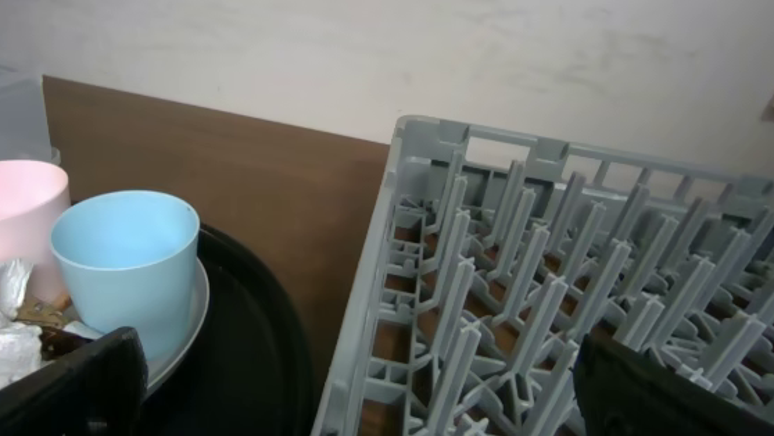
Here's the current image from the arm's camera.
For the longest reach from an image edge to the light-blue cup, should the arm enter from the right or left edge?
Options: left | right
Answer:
right
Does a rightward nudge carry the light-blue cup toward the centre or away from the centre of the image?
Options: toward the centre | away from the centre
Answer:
toward the centre
